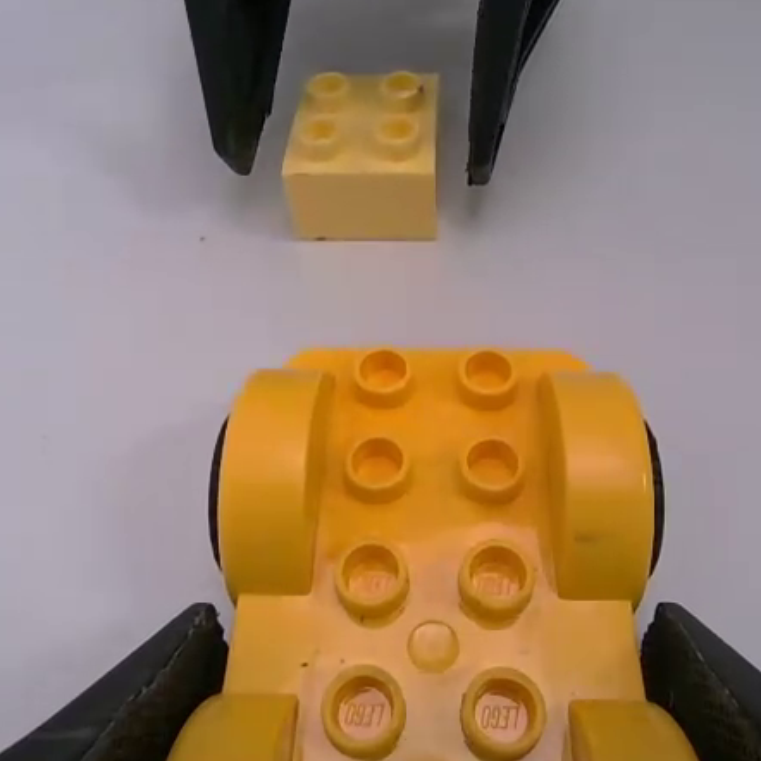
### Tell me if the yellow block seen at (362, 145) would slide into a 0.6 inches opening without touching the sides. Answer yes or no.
no

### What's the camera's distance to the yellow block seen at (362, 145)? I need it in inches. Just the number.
5.6

